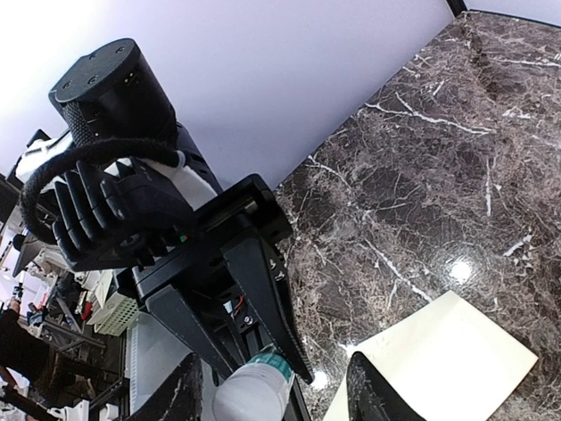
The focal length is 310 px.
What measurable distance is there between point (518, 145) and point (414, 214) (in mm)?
175

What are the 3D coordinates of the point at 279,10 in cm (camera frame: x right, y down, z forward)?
(0.0, -37.2, 48.5)

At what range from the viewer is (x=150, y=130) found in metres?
0.17

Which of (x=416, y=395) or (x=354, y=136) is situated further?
(x=354, y=136)

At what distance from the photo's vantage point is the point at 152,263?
5.77 inches

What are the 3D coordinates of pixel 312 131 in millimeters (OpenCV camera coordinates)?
(70, -170, 643)

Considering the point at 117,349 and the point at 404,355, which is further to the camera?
the point at 117,349

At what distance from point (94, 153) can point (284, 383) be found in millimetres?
103

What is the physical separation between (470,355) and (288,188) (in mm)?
452

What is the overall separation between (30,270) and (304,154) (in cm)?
338.4

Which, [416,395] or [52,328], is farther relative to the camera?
[52,328]

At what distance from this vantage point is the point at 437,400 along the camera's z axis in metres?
0.24

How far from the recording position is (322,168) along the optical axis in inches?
22.48

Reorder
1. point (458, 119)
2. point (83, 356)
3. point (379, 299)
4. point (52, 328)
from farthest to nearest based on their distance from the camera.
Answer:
point (83, 356) > point (52, 328) > point (458, 119) > point (379, 299)

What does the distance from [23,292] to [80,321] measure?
2.718ft

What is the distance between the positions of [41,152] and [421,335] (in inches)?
19.51

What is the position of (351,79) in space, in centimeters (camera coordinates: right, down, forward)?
(15.2, -27.6, 59.7)

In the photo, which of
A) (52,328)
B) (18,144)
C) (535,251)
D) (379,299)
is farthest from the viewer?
(52,328)

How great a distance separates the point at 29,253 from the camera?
784 mm

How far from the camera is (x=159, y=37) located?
0.46 m

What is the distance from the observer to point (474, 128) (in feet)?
1.22

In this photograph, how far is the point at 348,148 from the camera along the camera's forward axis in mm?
548

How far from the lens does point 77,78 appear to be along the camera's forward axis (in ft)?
0.45
